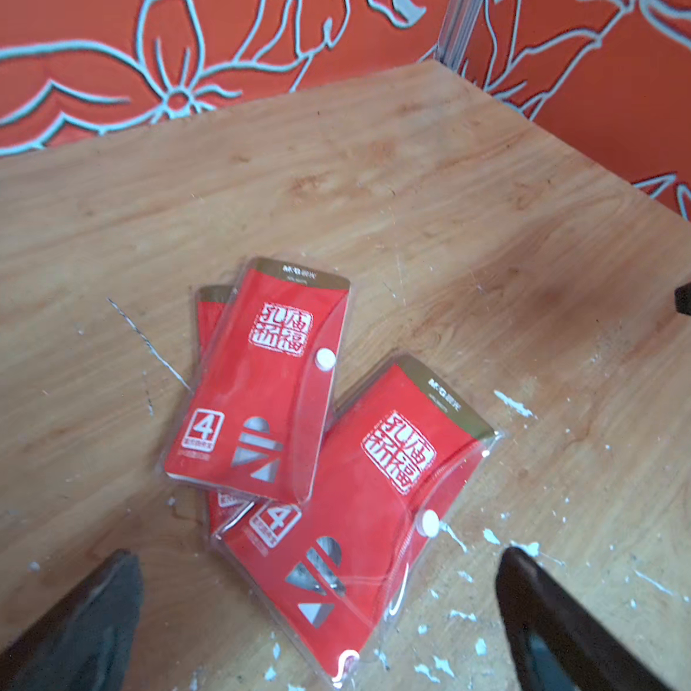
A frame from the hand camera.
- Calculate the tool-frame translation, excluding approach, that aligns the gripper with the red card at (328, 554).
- 0.5 centimeters right / 8.7 centimeters down
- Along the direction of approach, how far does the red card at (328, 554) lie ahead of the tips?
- 6.8 centimeters
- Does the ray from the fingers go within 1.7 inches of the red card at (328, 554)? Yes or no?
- no
